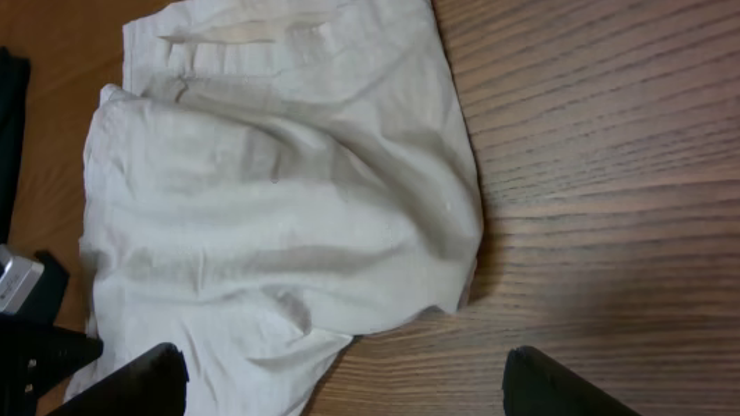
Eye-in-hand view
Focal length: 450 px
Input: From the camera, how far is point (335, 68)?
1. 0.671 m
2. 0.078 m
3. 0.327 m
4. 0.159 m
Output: 3
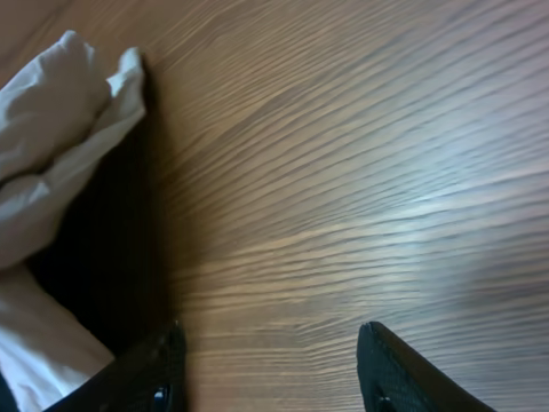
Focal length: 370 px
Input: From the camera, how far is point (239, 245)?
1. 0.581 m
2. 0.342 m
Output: 2
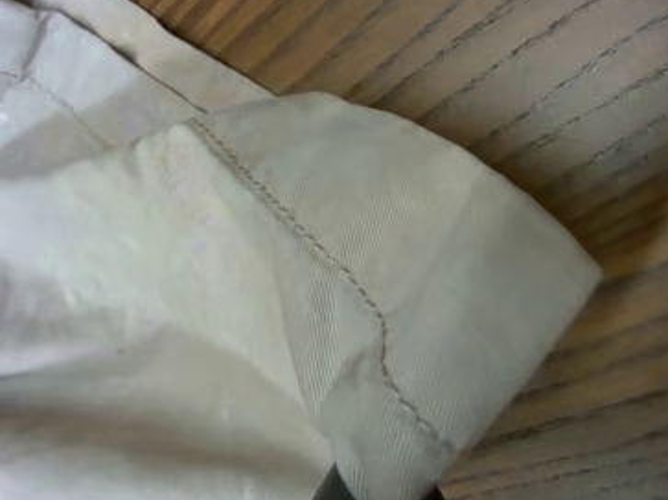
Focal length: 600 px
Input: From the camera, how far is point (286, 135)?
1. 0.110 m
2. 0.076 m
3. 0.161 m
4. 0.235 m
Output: 3
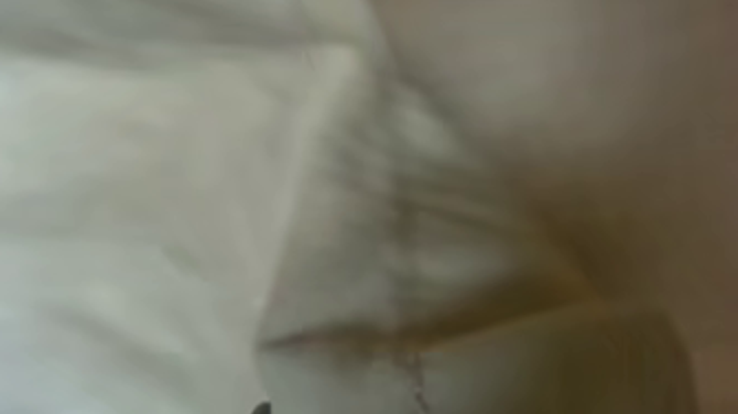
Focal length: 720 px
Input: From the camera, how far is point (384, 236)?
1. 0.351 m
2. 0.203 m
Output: 2
